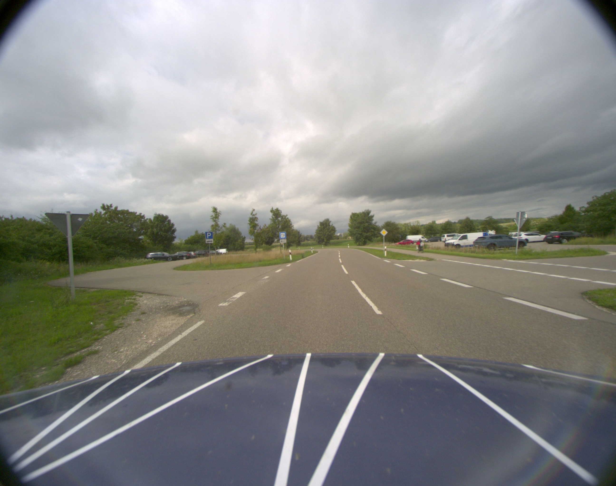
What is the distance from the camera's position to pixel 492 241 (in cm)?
2180

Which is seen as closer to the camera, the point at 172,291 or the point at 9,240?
the point at 172,291

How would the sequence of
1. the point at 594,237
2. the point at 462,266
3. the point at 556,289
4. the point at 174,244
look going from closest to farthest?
the point at 556,289, the point at 462,266, the point at 594,237, the point at 174,244

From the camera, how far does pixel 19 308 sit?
23.0 feet

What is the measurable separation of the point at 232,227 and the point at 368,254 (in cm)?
6377

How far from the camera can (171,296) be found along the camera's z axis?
7.33 metres

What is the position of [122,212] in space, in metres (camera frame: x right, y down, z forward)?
(-31.47, -5.51, 36.47)

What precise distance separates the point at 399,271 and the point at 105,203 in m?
46.4

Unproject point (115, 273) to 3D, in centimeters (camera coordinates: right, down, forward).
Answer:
(-1524, 224, 1699)

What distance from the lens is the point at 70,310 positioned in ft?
19.4

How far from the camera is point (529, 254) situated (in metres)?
15.2

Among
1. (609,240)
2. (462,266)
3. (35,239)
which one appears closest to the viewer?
(462,266)

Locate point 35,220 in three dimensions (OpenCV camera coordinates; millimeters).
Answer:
(-25996, -2403, 20537)

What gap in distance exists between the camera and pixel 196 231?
2872 inches

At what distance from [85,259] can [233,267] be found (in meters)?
19.2

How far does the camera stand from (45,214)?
2197 cm

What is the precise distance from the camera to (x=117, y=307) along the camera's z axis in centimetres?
637

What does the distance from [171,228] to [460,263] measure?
57.4 metres

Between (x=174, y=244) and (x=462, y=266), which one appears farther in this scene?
(x=174, y=244)

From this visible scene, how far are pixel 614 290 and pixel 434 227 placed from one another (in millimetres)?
63919

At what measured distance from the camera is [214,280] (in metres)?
10.5

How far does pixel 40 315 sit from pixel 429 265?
17.5m

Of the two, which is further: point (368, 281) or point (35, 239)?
point (35, 239)
